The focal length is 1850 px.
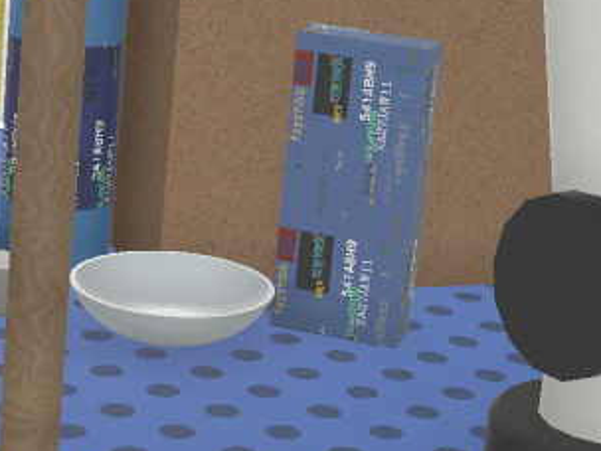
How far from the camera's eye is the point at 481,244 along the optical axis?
1.275 meters

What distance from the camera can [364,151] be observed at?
111.8 centimetres

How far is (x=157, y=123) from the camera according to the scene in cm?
119.0

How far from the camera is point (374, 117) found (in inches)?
43.74

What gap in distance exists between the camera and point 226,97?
3.849ft
